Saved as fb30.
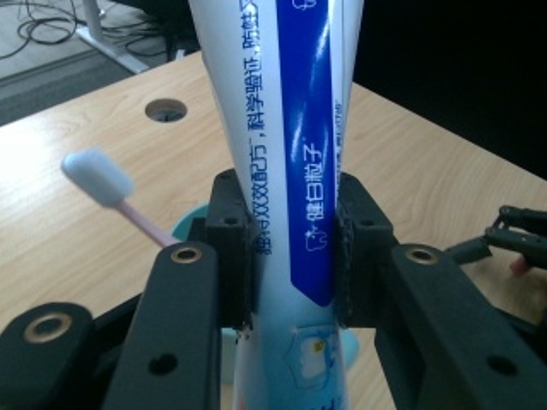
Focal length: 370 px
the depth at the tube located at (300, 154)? 3.3 inches
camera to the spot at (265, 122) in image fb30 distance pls 3.3 inches
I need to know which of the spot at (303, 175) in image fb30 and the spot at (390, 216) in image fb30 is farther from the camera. the spot at (390, 216) in image fb30
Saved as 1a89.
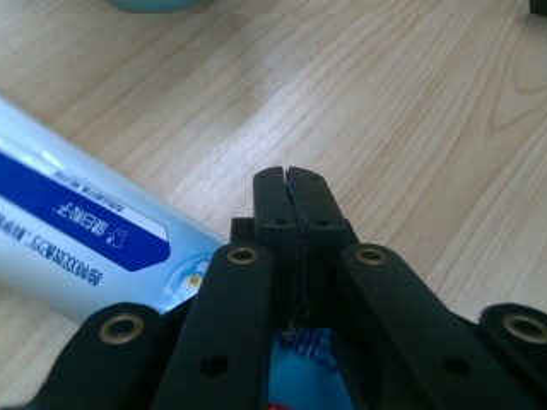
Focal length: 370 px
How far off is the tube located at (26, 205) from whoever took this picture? 3.8 inches
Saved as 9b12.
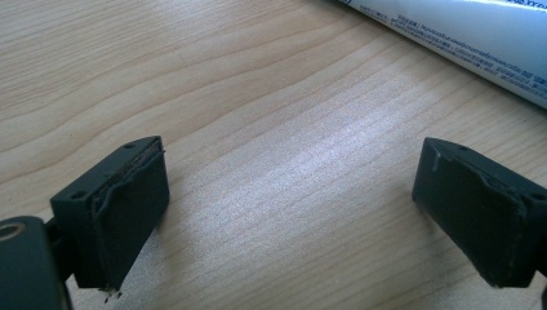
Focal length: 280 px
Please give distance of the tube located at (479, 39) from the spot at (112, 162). 5.4 inches
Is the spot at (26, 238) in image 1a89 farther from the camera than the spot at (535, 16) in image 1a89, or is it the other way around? the spot at (535, 16) in image 1a89
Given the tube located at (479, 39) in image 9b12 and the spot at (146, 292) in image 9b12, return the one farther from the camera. the tube located at (479, 39) in image 9b12
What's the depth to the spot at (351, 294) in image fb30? 3.3 inches
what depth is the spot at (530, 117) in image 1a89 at 6.5 inches
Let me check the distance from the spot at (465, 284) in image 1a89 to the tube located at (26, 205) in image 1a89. 5.6 inches
